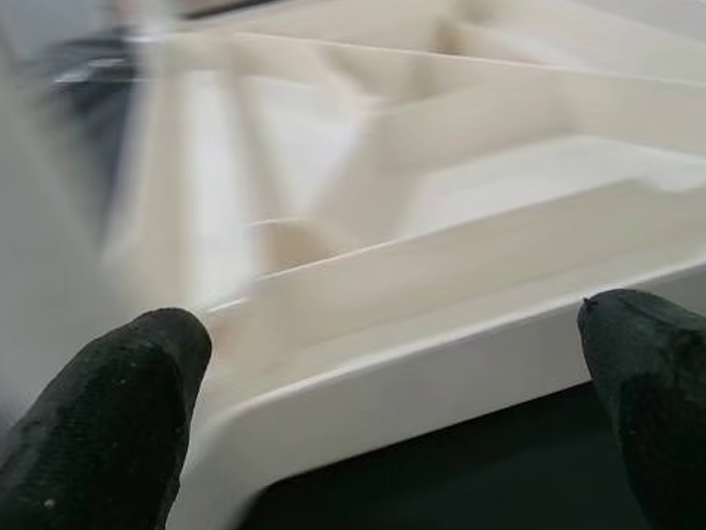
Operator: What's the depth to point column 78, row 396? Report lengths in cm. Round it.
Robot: 7 centimeters
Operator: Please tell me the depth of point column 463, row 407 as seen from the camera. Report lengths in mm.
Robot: 165 millimeters
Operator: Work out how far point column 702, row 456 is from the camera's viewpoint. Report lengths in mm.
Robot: 70 millimeters
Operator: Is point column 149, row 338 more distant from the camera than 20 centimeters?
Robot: No
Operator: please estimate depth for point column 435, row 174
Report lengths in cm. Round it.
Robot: 28 centimeters
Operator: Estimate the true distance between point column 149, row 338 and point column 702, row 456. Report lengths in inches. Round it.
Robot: 3 inches
